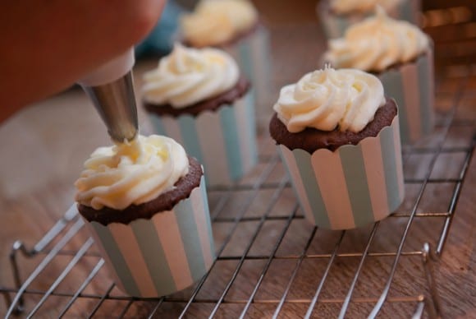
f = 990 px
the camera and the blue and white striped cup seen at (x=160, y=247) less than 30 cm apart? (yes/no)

No

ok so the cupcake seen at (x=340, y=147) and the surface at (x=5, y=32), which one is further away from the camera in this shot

The cupcake seen at (x=340, y=147)

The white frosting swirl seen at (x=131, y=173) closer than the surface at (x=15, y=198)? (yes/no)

Yes

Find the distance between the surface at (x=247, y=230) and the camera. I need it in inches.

20.9 in

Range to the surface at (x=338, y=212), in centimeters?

47.8 cm

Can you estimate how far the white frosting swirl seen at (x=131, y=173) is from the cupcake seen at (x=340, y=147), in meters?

0.096 m

